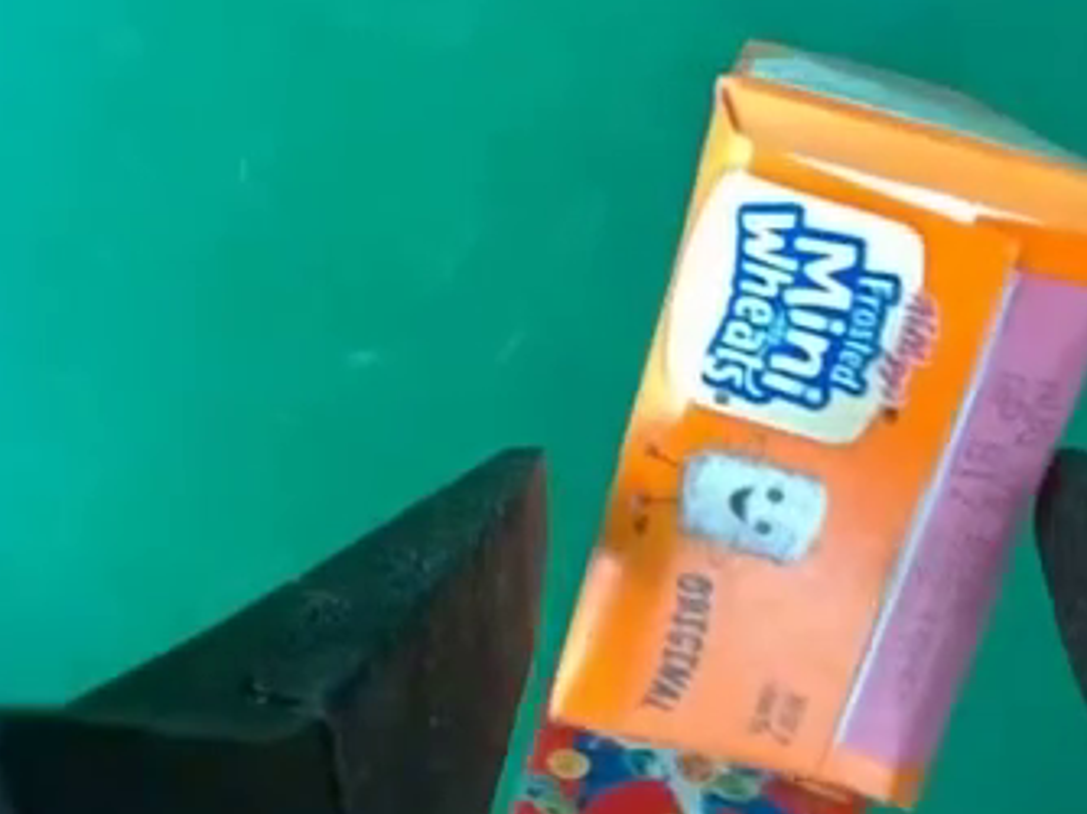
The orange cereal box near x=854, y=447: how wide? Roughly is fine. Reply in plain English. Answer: Around 0.04 metres across.
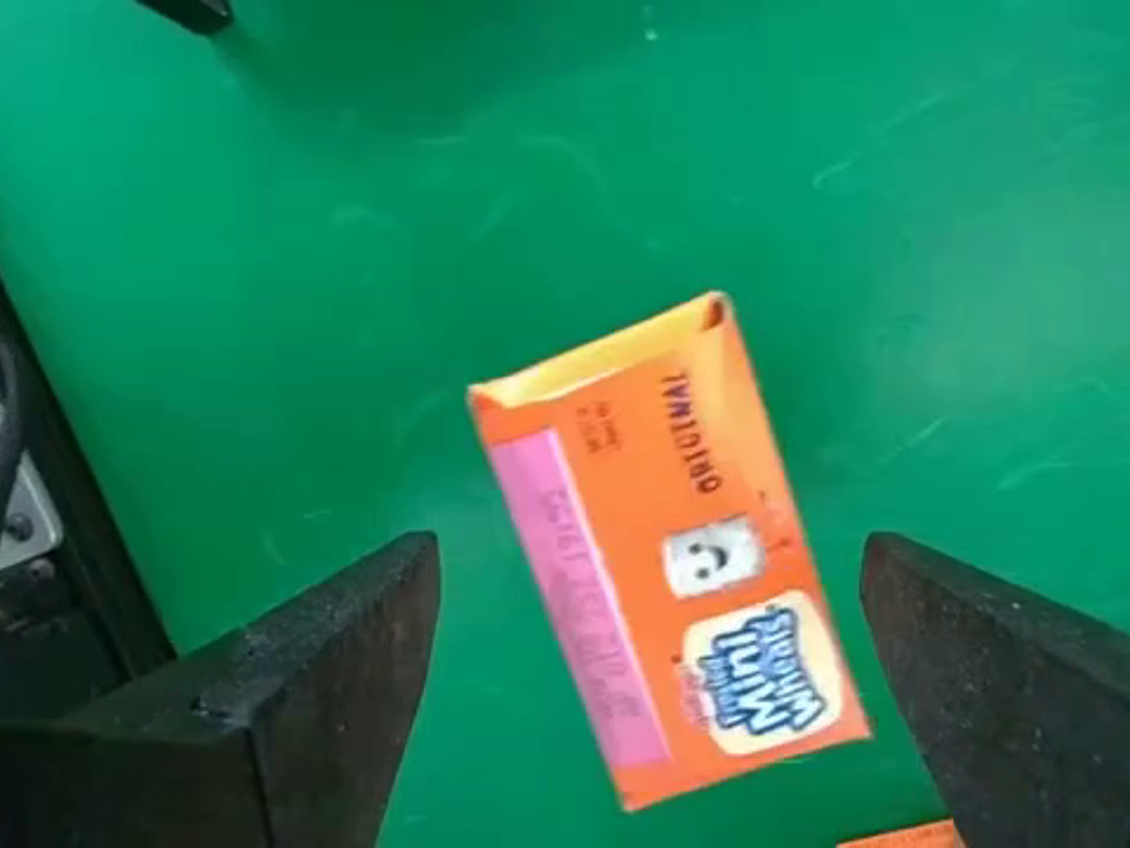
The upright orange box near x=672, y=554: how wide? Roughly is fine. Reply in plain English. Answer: Around 0.04 metres across.
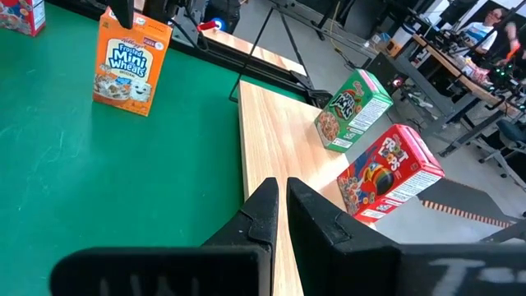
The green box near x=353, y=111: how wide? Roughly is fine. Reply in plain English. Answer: Around 0.08 metres across.
